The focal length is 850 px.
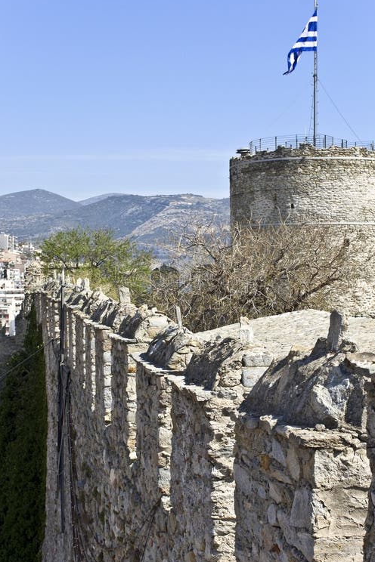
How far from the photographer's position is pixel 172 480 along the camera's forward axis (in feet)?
16.0

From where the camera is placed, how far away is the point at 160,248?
21.1 meters

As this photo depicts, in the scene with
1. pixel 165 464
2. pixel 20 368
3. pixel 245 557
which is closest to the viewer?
pixel 245 557

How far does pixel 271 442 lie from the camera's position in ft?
10.4

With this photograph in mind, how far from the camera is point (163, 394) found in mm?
5173

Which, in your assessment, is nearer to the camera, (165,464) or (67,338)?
(165,464)

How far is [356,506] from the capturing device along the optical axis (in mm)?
2755

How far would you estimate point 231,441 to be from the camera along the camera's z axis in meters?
4.12

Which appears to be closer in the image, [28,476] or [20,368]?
[28,476]

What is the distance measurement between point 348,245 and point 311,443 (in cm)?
1806

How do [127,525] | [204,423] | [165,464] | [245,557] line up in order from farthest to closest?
[127,525]
[165,464]
[204,423]
[245,557]

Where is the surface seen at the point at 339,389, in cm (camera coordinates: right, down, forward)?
(50, 36, 282)

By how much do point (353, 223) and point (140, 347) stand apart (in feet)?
56.0

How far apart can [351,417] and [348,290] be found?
18830 millimetres

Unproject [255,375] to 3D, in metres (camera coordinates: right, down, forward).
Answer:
(0.34, 0.47, 4.26)

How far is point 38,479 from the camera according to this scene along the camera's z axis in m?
15.0

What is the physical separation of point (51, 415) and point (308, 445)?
12.0 meters

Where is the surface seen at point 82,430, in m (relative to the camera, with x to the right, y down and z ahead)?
(-1.22, 1.72, 9.81)

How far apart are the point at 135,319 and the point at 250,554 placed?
12.0 feet

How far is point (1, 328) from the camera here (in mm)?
28240

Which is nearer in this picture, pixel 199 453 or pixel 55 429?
pixel 199 453

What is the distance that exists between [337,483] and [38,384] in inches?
620

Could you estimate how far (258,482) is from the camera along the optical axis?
11.1 ft
